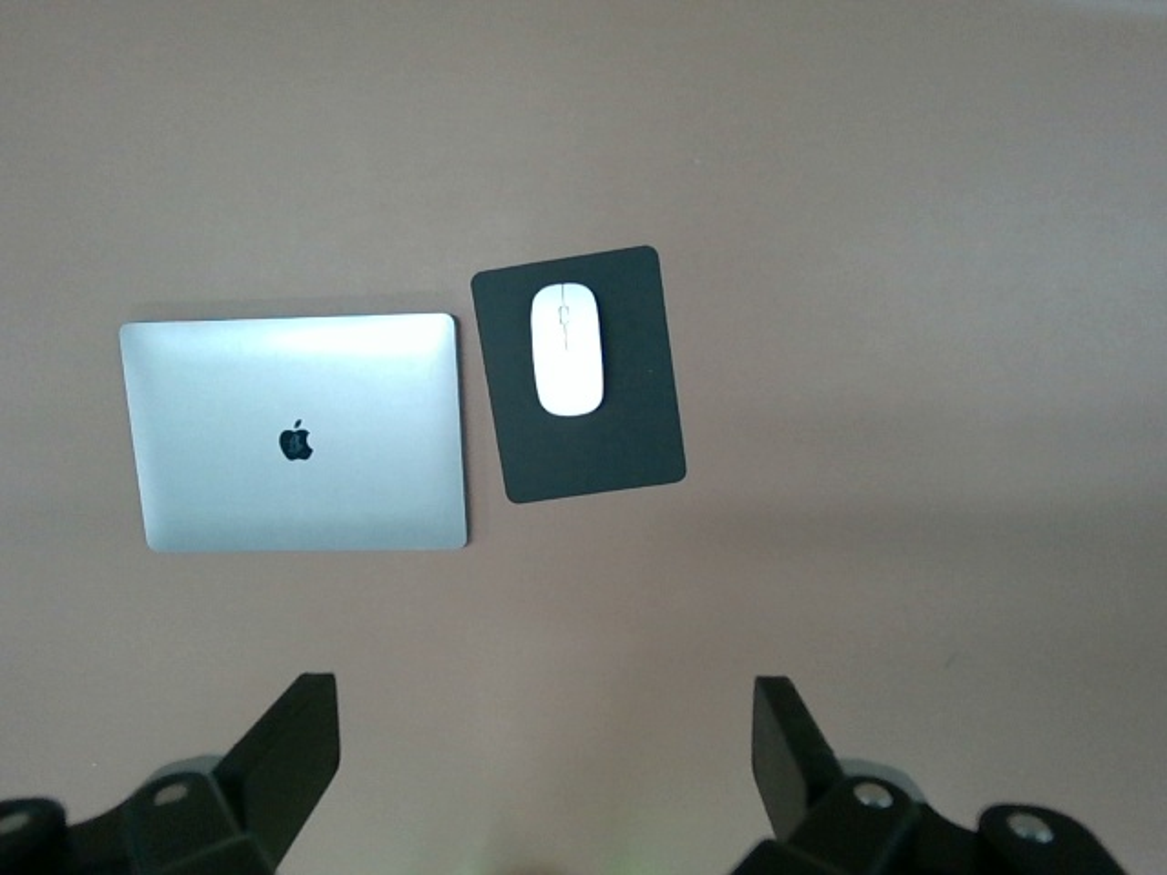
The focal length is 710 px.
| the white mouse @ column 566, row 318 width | 2in. |
